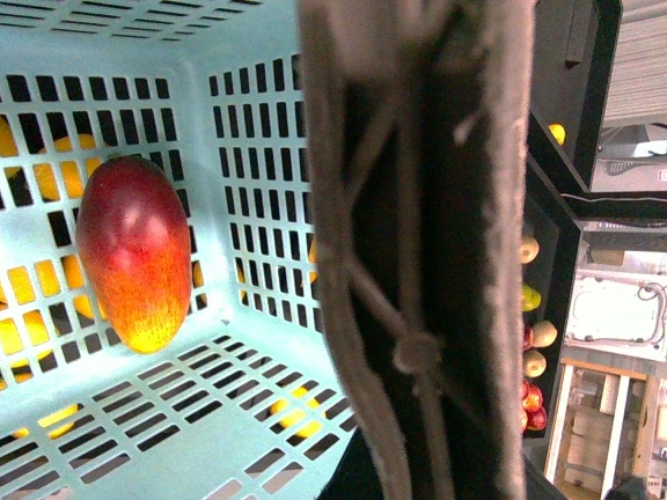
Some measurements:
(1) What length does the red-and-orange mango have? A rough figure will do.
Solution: approx. 12 centimetres
